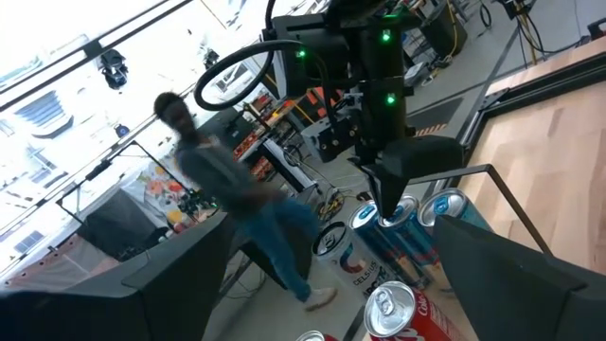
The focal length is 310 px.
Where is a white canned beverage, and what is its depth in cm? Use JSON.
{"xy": [342, 252], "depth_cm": 35.5}
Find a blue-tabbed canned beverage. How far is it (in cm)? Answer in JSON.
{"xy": [449, 203], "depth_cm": 30.7}
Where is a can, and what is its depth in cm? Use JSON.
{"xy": [402, 316], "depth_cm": 25.3}
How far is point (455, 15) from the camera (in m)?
4.087
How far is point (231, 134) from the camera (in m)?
3.426
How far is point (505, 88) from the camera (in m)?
0.736
